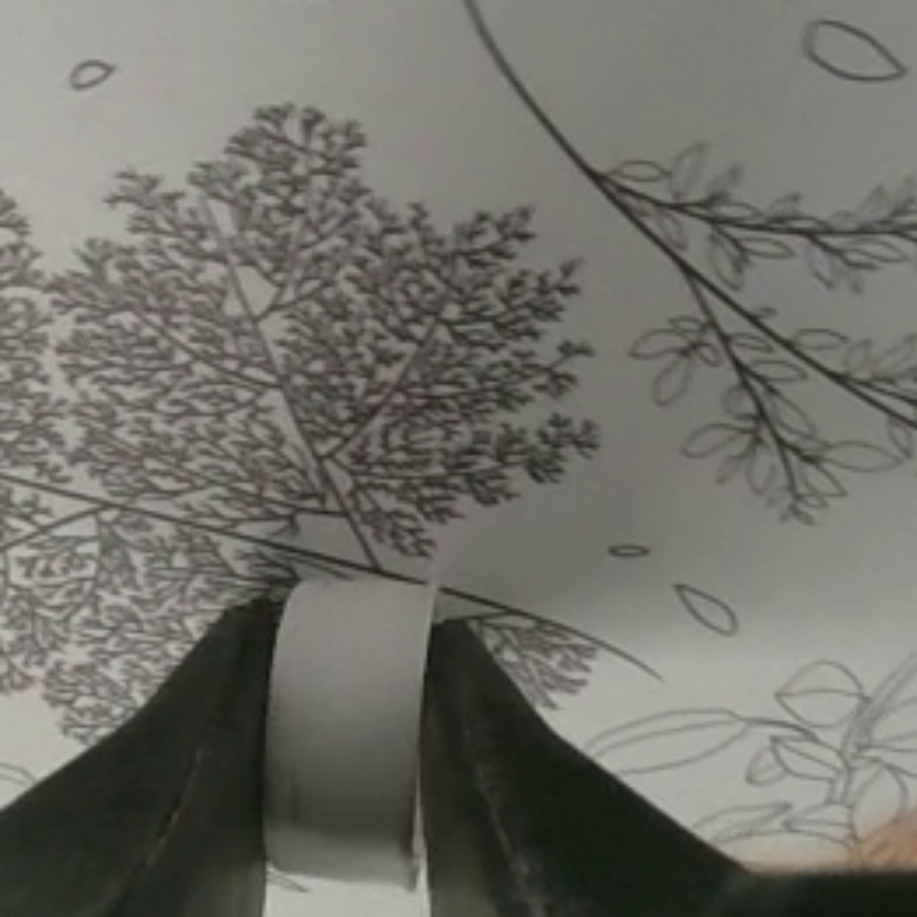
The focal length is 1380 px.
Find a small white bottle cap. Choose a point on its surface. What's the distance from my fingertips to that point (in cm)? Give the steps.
Where the fingertips would meet: at (344, 640), depth: about 14.9 cm
Small white bottle cap: at (355, 733), depth: about 13.7 cm
Ahead = object depth - fingertip depth = 13.7 - 14.9 = -1.2 cm
Right of the fingertips: about 0.1 cm
Down from the fingertips: about 0.8 cm
Total distance = sqrt(ahead^2 + right^2 + down^2) = sqrt((-1.2)^2 + 0.1^2 + 0.8^2) = 1.4 cm
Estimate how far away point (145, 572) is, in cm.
15.1
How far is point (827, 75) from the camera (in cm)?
11.2
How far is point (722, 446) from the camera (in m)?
0.133
